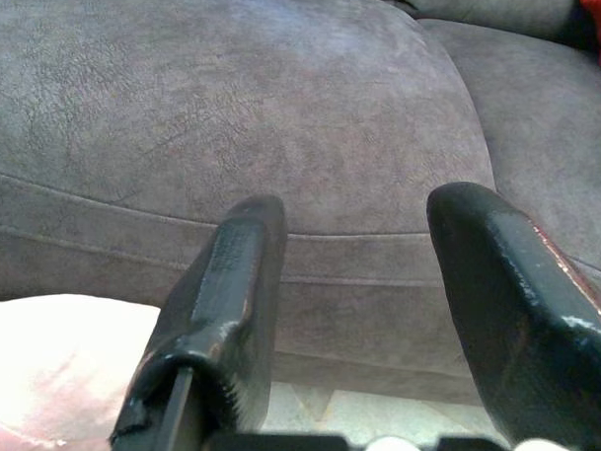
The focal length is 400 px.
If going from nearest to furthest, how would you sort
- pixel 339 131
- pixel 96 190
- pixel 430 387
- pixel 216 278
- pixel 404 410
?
pixel 216 278 < pixel 96 190 < pixel 339 131 < pixel 430 387 < pixel 404 410

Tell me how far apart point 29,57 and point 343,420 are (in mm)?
568

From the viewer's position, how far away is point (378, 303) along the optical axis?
32.2 centimetres

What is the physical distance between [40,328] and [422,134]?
0.309 metres

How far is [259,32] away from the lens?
1.094 feet

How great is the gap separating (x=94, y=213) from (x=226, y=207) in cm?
8.7

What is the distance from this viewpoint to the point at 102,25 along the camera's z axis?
11.62 inches

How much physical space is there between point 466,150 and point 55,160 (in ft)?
1.014

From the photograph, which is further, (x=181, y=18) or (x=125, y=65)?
(x=181, y=18)

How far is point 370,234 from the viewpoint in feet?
0.962

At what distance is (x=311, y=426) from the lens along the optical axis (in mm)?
570

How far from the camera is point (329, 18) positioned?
1.305 feet

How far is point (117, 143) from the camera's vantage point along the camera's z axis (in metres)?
0.258

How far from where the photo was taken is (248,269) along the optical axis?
2.42 inches

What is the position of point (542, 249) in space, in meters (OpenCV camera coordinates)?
(0.038, 0.004, 0.064)

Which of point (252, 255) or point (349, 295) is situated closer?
point (252, 255)

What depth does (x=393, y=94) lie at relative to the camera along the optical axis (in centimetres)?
33.8

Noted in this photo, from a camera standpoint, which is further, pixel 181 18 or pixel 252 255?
pixel 181 18

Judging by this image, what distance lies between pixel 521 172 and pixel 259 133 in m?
0.235

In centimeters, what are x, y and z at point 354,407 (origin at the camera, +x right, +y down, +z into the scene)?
(8.1, 27.2, 60.8)

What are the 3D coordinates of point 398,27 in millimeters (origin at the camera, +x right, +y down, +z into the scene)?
(114, -233, 465)

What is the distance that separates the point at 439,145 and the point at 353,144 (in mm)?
79

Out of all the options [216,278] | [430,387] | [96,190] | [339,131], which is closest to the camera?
[216,278]
